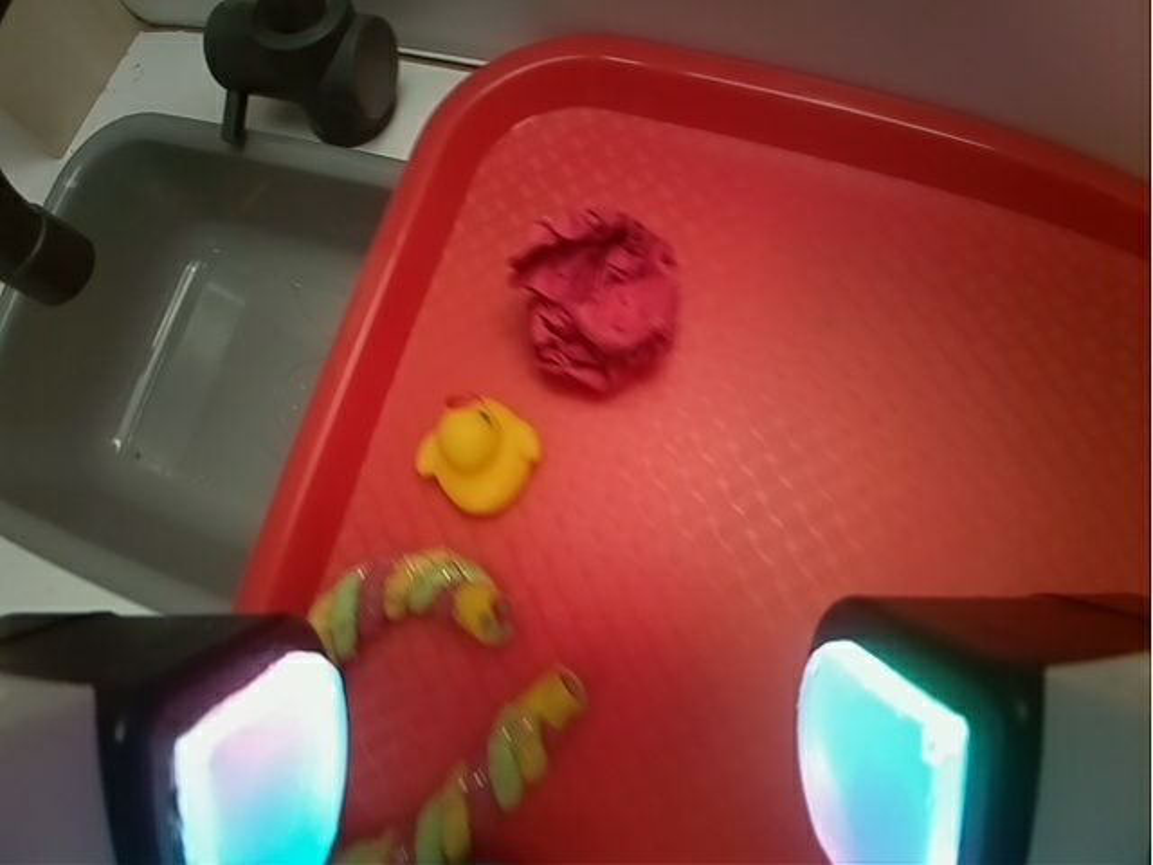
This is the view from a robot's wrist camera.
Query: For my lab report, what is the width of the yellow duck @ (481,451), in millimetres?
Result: 31 millimetres
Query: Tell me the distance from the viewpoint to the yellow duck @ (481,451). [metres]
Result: 0.171 metres
